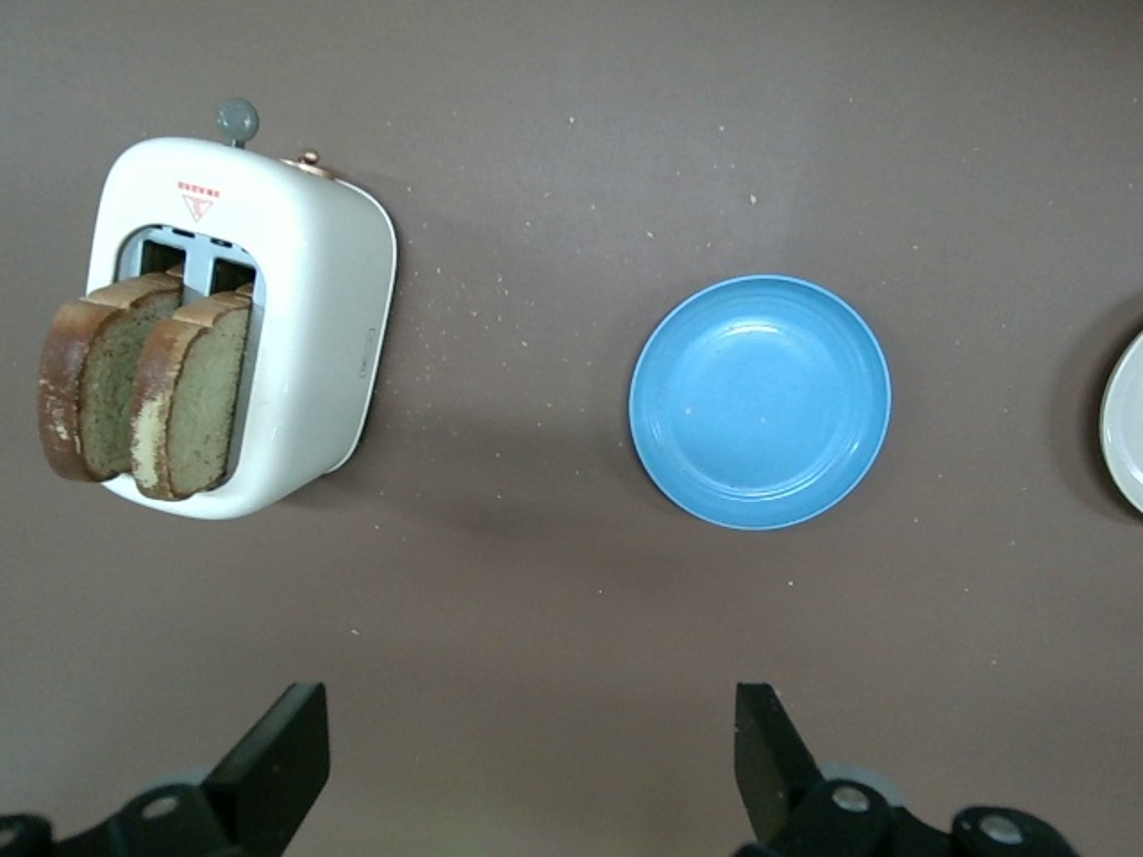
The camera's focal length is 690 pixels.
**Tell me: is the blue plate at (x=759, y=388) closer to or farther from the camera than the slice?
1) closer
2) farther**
2

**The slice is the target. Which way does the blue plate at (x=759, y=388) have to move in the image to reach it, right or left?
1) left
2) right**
1

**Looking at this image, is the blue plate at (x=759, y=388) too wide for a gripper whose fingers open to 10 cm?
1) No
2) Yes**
2

